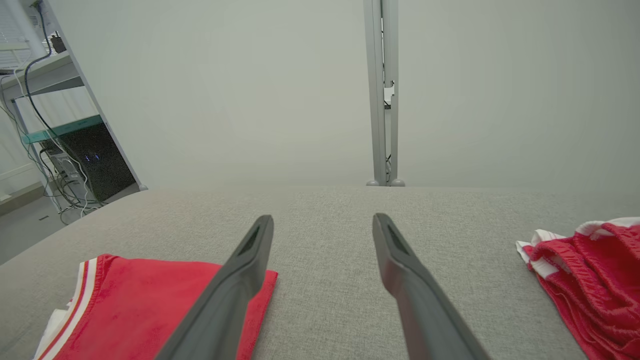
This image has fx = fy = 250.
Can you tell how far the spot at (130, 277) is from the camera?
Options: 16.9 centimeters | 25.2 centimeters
25.2 centimeters
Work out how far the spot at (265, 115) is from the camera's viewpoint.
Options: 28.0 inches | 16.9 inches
28.0 inches
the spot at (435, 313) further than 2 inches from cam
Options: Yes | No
Yes
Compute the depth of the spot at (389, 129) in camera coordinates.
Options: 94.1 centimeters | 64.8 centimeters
64.8 centimeters
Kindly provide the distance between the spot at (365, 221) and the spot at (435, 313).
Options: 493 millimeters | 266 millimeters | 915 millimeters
266 millimeters
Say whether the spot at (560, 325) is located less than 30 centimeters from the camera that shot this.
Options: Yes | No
Yes
